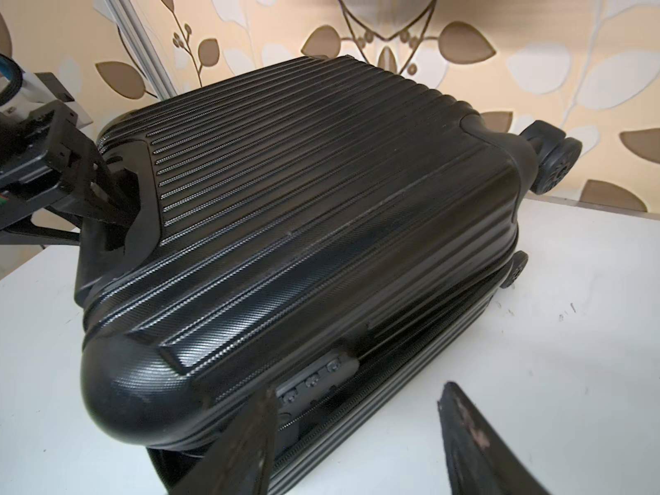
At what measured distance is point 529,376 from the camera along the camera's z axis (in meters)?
0.291

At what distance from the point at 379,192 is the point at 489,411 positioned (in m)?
0.253

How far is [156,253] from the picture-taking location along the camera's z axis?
176mm

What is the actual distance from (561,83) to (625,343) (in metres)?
0.330

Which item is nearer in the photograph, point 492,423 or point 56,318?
point 492,423

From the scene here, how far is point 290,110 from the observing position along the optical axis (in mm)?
275

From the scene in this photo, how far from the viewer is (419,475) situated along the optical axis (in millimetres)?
258

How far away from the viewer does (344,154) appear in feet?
0.711

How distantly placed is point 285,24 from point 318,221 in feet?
1.566

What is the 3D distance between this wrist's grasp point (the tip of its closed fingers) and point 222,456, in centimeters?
4.2

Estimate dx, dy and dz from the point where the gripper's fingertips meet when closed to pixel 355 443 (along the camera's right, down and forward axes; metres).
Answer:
(0.020, 0.137, 0.189)

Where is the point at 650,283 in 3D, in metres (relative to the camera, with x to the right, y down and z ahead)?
(0.416, 0.043, 0.329)

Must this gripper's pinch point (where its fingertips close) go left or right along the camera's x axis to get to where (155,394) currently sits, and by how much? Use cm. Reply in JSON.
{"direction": "left", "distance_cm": 8.8}

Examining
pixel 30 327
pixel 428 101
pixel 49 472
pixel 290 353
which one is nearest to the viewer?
pixel 290 353

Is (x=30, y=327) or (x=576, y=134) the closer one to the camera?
(x=576, y=134)

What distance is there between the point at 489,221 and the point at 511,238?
63 millimetres

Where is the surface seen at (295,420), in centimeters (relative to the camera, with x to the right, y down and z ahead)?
(-2.1, 10.4, 18.2)

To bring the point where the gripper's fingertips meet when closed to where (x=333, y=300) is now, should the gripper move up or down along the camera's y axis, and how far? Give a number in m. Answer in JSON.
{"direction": "up", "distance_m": 0.022}

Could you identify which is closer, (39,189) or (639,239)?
(39,189)

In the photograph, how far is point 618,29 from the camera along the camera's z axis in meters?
0.311

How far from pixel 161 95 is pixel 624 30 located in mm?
892

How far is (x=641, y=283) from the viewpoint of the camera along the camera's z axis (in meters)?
0.331

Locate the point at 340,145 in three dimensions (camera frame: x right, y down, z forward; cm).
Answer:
(1.0, -7.8, 22.6)

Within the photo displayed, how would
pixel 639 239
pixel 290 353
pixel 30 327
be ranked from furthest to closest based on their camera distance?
pixel 30 327 → pixel 639 239 → pixel 290 353

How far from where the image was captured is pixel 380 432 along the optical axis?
286mm

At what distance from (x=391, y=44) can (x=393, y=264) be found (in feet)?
1.373

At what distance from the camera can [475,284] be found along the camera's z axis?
24.2 cm
